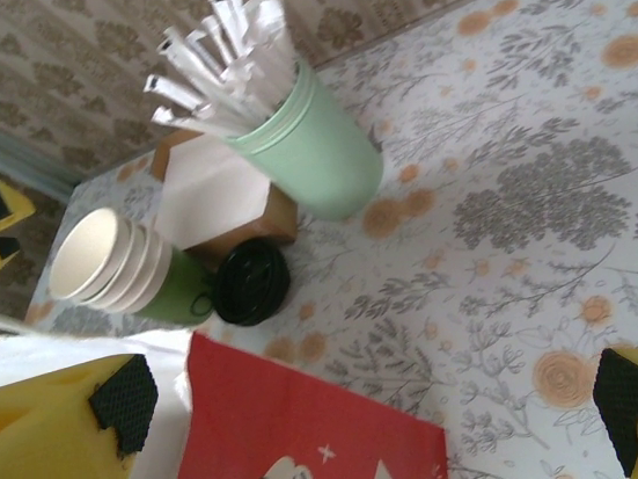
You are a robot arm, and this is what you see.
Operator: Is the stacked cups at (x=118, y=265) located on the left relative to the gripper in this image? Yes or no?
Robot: yes
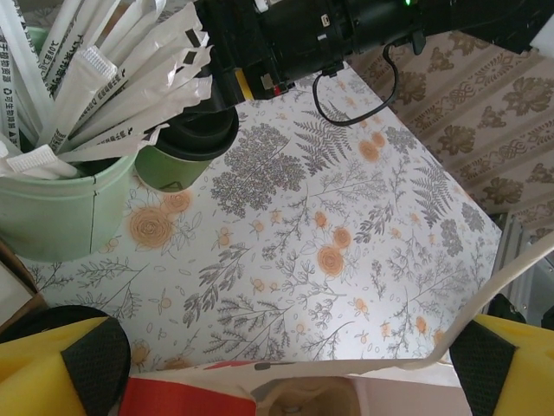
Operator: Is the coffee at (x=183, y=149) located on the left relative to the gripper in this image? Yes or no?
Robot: yes
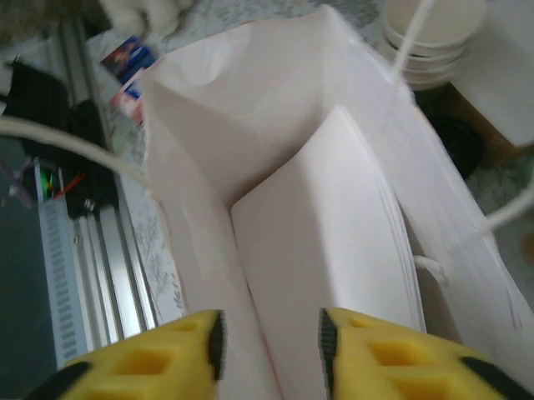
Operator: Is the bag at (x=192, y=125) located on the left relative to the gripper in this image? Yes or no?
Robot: yes
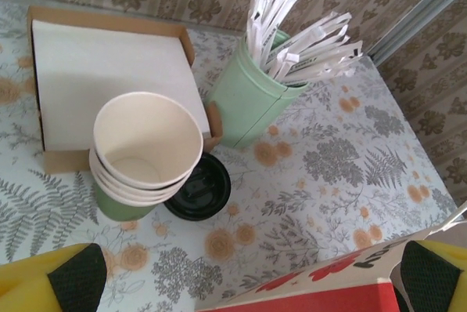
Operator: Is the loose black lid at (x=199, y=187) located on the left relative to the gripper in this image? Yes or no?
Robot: yes
